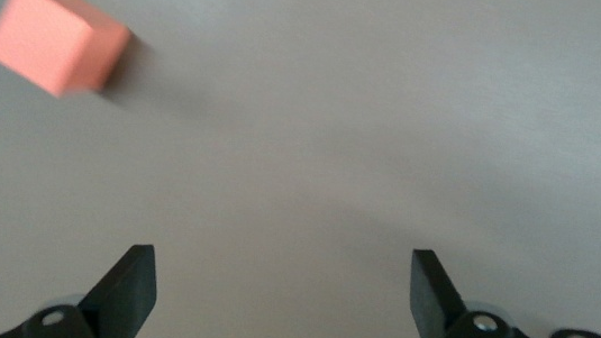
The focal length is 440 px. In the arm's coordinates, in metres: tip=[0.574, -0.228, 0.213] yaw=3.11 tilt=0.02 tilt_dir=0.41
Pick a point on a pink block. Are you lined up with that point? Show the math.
Pink block: pixel (49, 35)
Where the gripper would land: (304, 154)
Offset right in the picture ≈ -0.180 m
Offset up in the picture ≈ 0.102 m
Picture right, in the arm's axes = (cos(yaw), sin(yaw)) = (cos(3.11), sin(3.11)) = (-1.000, 0.032)
Picture up, in the arm's axes = (-sin(yaw), cos(yaw)) = (-0.032, -1.000)
Move = offset right * picture right + offset up * picture up = -0.180 * (-1.000, 0.032) + 0.102 * (-0.032, -1.000) = (0.177, -0.108) m
New position = tip + move = (0.574, -0.228) + (0.177, -0.108) = (0.751, -0.336) m
Length of the move = sqrt(0.177^2 + (-0.108)^2) = 0.207 m
Lined up (within 0.02 m)? 0.207 >= 0.02, so no
